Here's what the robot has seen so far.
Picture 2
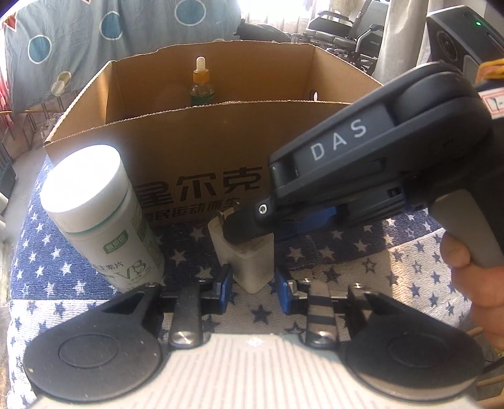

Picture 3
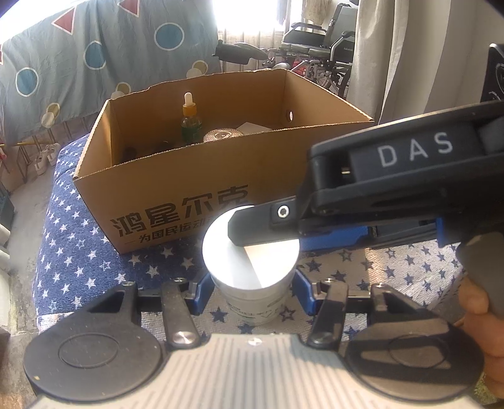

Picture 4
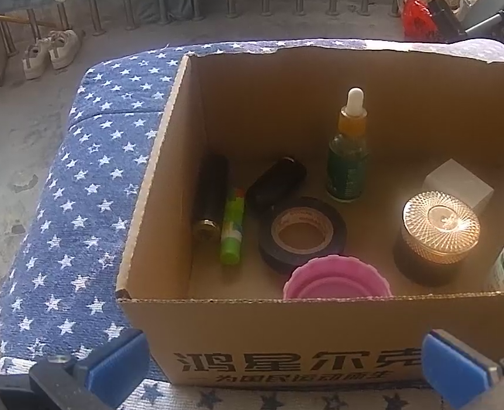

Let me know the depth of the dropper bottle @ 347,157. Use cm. Approximately 33.4 cm.
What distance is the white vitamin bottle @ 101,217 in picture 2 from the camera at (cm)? Close to 10.8 cm.
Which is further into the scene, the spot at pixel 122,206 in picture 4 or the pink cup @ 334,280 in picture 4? The more distant is the spot at pixel 122,206 in picture 4.
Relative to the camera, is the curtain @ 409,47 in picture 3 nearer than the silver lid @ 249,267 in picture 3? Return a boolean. false
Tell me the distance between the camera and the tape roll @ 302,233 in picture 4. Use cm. It's about 33.9 cm away.
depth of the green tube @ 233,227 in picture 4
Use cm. It's roughly 33.6 cm from the lens.
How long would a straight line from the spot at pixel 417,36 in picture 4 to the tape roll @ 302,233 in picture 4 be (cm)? Roughly 153.2 cm.
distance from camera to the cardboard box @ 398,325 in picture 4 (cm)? Maybe 19.7 cm.
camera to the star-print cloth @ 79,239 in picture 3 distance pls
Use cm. 25.7 cm, roughly.
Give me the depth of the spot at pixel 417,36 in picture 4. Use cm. It's about 156.1 cm away.
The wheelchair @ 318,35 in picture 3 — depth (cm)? It's 139.8 cm away.
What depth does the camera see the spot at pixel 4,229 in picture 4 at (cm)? Close to 104.8 cm.
